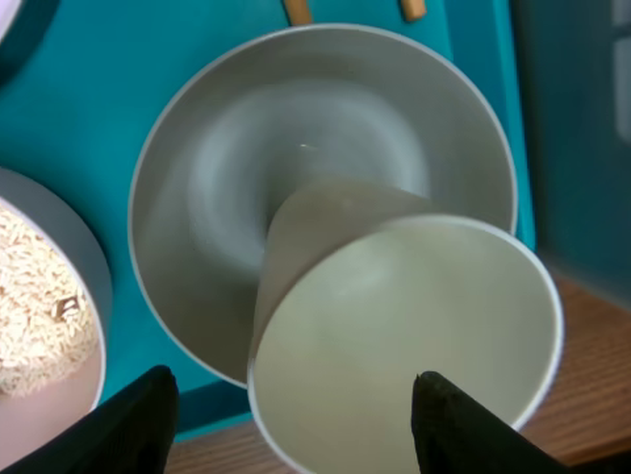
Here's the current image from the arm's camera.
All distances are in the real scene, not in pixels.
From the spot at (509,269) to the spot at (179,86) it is 125 mm.
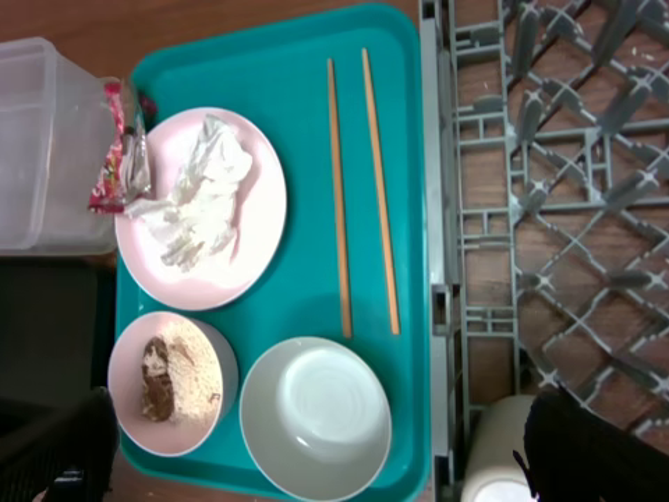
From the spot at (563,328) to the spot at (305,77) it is 290 mm.
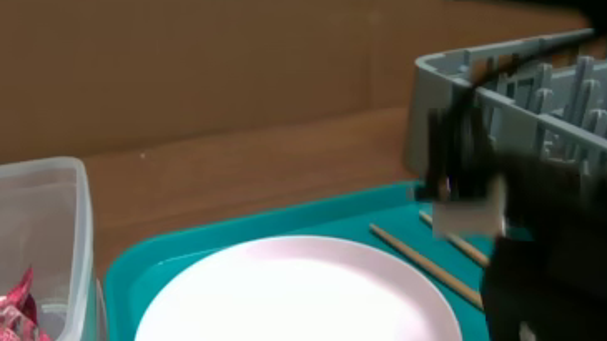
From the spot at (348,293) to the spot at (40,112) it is 386 mm.
